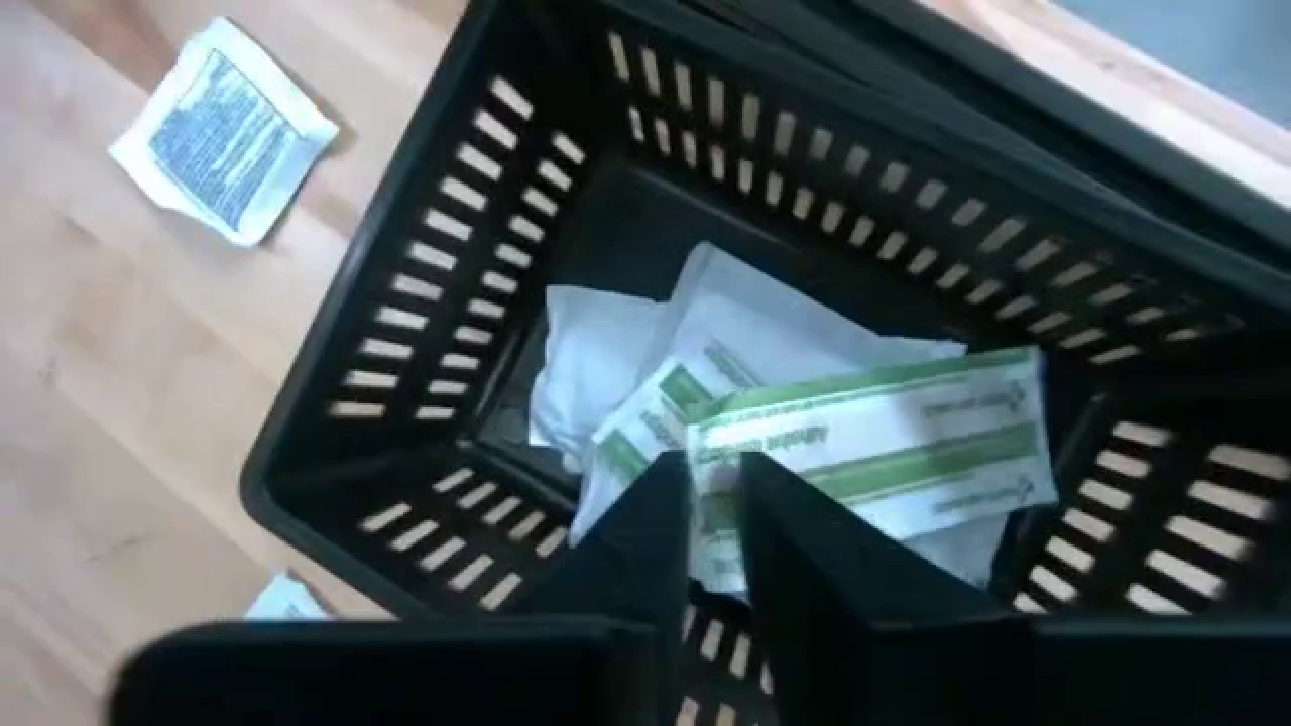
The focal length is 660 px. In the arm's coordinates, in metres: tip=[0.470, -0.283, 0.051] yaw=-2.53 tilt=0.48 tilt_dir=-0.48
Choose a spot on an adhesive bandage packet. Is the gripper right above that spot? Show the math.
Adhesive bandage packet: pixel (916, 440)
Spot straight below the gripper: (746, 456)
Error right in the image ≈ 0.035 m
Error up in the image ≈ 0.005 m
Image right, in the arm's axes = (cos(yaw), sin(yaw)) = (cos(-2.53), sin(-2.53)) = (-0.819, -0.574)
Image up, in the arm's axes = (-sin(yaw), cos(yaw)) = (0.574, -0.819)
Move = error right × image right + error up × image up = 0.035 × (-0.819, -0.574) + 0.005 × (0.574, -0.819) = (-0.026, -0.024) m
New position = tip + move = (0.470, -0.283) + (-0.026, -0.024) = (0.444, -0.307) m
Distance to move = √((-0.026)² + (-0.024)²) = 0.035 m
Lined up (within 0.02 m)? 0.035 ≥ 0.02, so no
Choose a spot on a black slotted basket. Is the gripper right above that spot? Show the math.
Black slotted basket: pixel (626, 134)
Spot straight below the gripper: (746, 456)
Error right in the image ≈ -0.025 m
Error up in the image ≈ 0.072 m
Image right, in the arm's axes = (cos(yaw), sin(yaw)) = (cos(-2.53), sin(-2.53)) = (-0.819, -0.574)
Image up, in the arm's axes = (-sin(yaw), cos(yaw)) = (0.574, -0.819)
Move = error right × image right + error up × image up = -0.025 × (-0.819, -0.574) + 0.072 × (0.574, -0.819) = (0.062, -0.045) m
New position = tip + move = (0.470, -0.283) + (0.062, -0.045) = (0.532, -0.328) m
Distance to move = √(0.062² + (-0.045)²) = 0.077 m
Lined up (within 0.02 m)? 0.077 ≥ 0.02, so no
